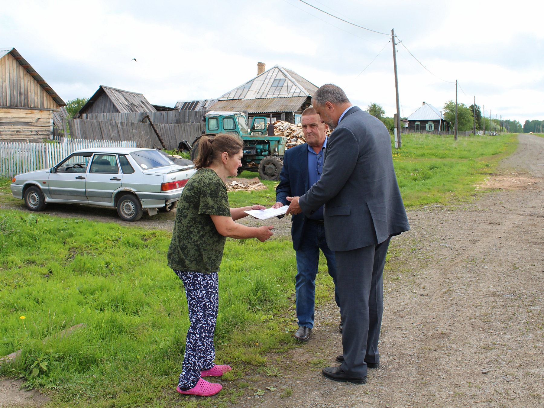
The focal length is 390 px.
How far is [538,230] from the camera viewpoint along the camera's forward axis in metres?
6.90

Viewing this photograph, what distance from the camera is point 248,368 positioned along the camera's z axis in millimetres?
3078

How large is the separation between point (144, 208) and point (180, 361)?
5996 millimetres

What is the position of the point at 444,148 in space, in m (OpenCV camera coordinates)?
(12.70, -4.11, 28.98)

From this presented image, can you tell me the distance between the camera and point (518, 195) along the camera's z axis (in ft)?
35.7

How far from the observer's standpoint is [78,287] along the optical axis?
4773 millimetres

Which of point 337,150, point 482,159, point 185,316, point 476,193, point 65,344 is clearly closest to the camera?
point 337,150

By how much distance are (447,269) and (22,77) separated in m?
21.7

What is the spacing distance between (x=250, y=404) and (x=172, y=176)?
6.67 metres

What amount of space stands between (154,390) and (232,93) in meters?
30.7

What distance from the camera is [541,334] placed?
3.31 metres

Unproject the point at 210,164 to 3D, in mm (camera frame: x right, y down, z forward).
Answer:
(-424, -271, 2695)

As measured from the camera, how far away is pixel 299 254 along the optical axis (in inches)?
139

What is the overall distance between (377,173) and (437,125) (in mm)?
78776

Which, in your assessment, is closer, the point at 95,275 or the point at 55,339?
the point at 55,339

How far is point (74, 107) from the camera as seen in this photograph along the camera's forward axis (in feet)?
174

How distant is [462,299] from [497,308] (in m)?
0.35

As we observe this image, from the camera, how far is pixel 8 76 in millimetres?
18812

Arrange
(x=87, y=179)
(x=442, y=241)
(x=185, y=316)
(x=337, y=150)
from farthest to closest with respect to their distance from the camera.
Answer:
1. (x=87, y=179)
2. (x=442, y=241)
3. (x=185, y=316)
4. (x=337, y=150)

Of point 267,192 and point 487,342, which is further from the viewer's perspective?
point 267,192

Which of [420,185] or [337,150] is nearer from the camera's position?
[337,150]

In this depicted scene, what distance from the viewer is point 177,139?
2358 cm

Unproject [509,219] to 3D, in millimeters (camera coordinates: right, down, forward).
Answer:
(4803, 315, 7949)
